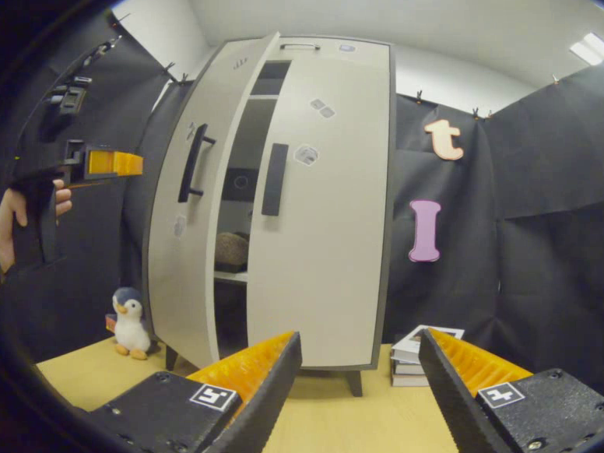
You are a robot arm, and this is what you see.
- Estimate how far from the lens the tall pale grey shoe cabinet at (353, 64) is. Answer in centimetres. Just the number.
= 52
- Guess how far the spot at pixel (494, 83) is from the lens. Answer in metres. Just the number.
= 1.20
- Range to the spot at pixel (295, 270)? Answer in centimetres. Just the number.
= 45
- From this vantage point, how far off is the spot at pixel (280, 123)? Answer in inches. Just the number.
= 19
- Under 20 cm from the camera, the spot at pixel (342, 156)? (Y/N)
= N
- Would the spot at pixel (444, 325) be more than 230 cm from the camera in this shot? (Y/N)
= N
